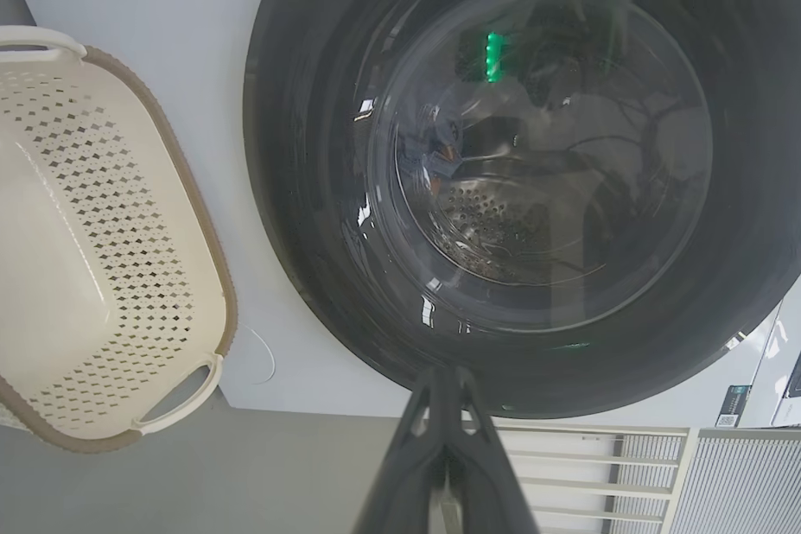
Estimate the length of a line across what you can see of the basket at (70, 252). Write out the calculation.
True size ~ 28.7 cm
Edges: (70, 38), (70, 449)
Size in the image = 449 - 38 = 411 px
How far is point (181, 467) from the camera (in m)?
0.529
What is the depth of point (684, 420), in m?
0.465
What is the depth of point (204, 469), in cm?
56.6
